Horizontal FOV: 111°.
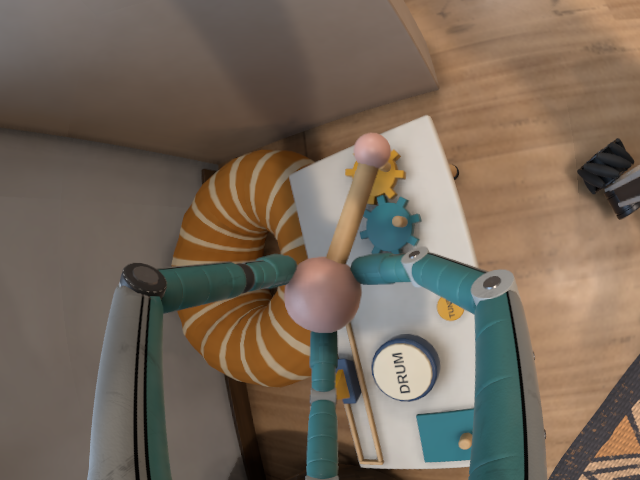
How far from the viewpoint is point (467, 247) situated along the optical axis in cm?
33.5

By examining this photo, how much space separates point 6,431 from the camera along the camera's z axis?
32.3 cm

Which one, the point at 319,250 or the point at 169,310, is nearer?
the point at 169,310

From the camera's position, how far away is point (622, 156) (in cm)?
34.7

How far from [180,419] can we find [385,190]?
0.70m

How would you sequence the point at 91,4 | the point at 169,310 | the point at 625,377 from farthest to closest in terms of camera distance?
the point at 625,377
the point at 91,4
the point at 169,310

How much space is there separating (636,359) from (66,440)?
3.548 ft

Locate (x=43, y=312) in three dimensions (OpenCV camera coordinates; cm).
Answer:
(-51.0, 13.4, 45.1)

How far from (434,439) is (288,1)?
1.828ft

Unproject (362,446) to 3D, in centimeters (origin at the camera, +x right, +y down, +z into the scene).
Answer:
(5.9, 28.8, 39.7)

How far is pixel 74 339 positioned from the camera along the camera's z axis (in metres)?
0.50

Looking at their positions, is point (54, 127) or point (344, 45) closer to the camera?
point (344, 45)

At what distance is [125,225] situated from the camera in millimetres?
636

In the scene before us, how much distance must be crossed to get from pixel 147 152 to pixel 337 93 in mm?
467

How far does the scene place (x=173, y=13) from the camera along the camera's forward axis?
0.983ft

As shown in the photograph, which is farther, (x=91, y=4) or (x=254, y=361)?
(x=254, y=361)

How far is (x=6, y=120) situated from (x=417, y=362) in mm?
758

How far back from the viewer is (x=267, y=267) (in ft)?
0.48

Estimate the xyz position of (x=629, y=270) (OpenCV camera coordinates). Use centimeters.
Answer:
(54.5, 5.4, 40.1)

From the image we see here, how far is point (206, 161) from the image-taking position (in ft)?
2.80

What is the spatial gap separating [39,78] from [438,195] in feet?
1.89

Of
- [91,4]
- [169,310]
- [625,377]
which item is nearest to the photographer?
[169,310]

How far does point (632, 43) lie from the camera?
0.36 metres
